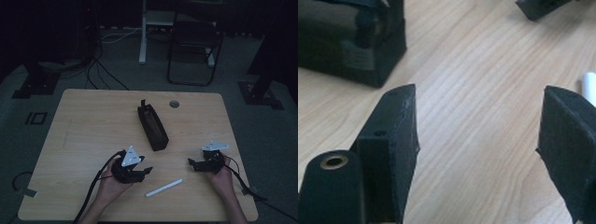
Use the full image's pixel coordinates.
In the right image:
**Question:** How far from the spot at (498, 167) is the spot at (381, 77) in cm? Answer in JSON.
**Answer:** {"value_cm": 10.1}

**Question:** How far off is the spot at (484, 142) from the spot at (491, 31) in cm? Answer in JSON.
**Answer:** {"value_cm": 10.9}

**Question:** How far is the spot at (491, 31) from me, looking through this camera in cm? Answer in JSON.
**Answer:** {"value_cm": 26.1}

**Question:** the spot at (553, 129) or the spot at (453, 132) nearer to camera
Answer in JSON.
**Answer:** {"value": "spot at (553, 129)"}

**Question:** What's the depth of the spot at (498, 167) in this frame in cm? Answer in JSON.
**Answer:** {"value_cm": 19.1}

